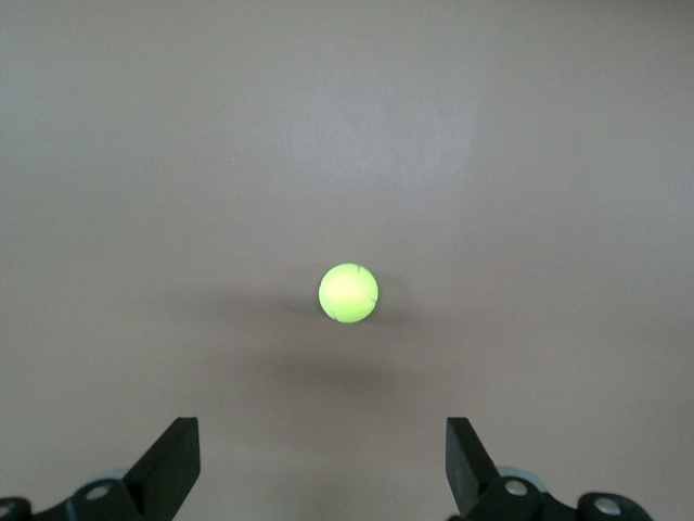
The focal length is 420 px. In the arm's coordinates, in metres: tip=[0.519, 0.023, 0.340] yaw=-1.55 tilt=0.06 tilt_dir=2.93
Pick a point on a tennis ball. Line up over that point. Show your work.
Tennis ball: pixel (348, 292)
Going straight down, the gripper lands at: (345, 280)
Offset right in the image ~ 0.003 m
Offset up in the image ~ -0.013 m
Image right, in the arm's axes = (cos(yaw), sin(yaw)) = (cos(-1.55), sin(-1.55)) = (0.021, -1.000)
Image up, in the arm's axes = (-sin(yaw), cos(yaw)) = (1.000, 0.021)
Move = offset right * image right + offset up * image up = 0.003 * (0.021, -1.000) + (-0.013) * (1.000, 0.021) = (-0.013, -0.003) m
Goal = tip + move = (0.519, 0.023) + (-0.013, -0.003) = (0.506, 0.020) m
Distance to move = sqrt((-0.013)**2 + (-0.003)**2) = 0.013 m
Lined up to begin with (within 0.02 m)? 0.013 < 0.02, so yes
